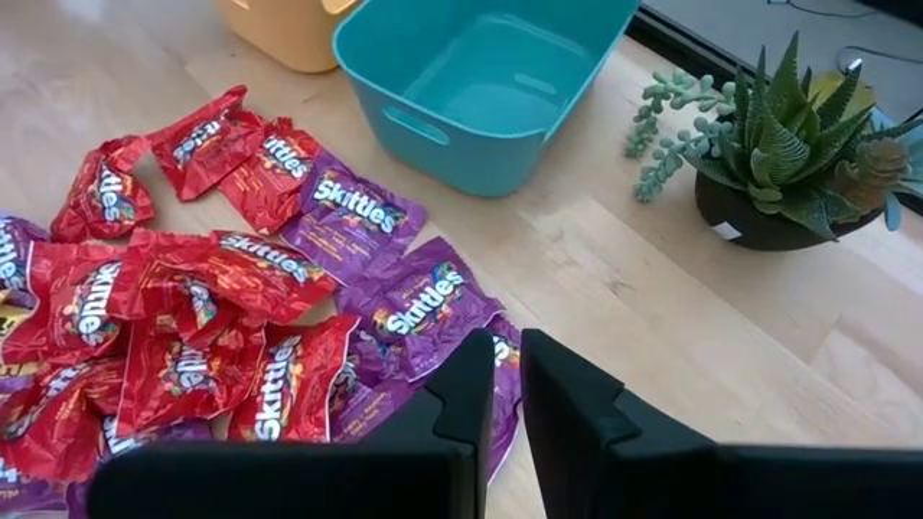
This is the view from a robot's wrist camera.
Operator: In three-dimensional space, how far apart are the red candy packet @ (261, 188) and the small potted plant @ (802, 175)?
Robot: It's about 32.0 centimeters.
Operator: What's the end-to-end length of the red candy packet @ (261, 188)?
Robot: Roughly 7.2 centimeters at its longest.
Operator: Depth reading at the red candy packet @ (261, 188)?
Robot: I'd estimate 31.6 centimeters.
